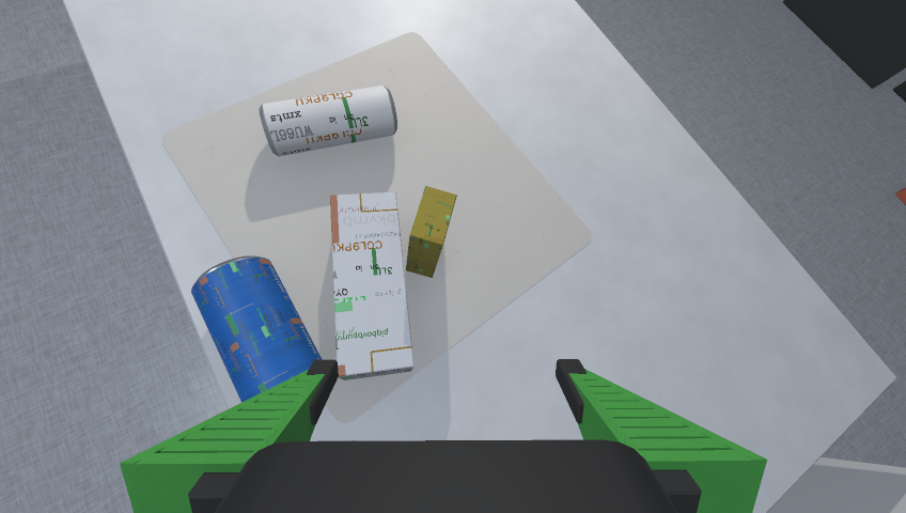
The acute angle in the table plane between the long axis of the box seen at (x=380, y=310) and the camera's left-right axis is 82 degrees.
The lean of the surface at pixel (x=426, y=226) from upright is 90 degrees.
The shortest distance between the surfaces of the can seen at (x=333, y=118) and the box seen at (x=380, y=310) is 7.7 cm.
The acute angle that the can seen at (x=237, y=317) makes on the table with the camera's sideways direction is 57 degrees.
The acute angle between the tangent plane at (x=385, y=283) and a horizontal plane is 0 degrees.
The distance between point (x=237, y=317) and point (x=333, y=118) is 21.7 cm.
